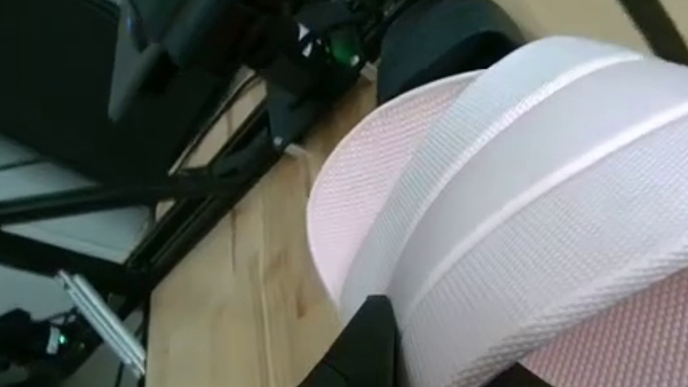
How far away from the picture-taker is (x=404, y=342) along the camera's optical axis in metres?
0.085

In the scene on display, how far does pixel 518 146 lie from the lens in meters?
0.094

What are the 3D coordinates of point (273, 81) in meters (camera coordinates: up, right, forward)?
(0.097, -0.061, 0.463)

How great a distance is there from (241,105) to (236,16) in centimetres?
25.0

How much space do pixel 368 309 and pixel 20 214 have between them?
54.9 centimetres

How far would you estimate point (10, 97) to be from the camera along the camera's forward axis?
2764 mm

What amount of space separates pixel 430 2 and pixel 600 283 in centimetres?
32.5

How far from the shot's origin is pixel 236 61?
440mm

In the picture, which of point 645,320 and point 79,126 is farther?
point 79,126

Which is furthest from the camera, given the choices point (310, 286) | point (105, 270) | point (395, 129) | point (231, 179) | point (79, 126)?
point (79, 126)

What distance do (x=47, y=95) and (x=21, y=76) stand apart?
0.486 feet

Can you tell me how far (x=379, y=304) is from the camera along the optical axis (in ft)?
0.325

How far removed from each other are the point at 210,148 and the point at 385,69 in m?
0.385

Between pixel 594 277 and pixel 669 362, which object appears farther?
pixel 669 362

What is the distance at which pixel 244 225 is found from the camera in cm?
53.6

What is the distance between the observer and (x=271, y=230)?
1.608ft

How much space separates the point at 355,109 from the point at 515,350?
0.399m

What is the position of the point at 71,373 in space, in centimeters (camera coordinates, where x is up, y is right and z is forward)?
(-27.5, -41.7, 78.5)

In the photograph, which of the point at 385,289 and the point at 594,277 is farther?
the point at 385,289

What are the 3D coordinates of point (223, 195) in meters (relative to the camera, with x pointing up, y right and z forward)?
(-0.002, -0.126, 0.552)

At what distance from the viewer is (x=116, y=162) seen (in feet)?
9.726

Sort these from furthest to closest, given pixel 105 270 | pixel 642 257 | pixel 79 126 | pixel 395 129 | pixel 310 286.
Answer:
1. pixel 79 126
2. pixel 105 270
3. pixel 310 286
4. pixel 395 129
5. pixel 642 257

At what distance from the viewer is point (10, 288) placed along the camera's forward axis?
2.761m
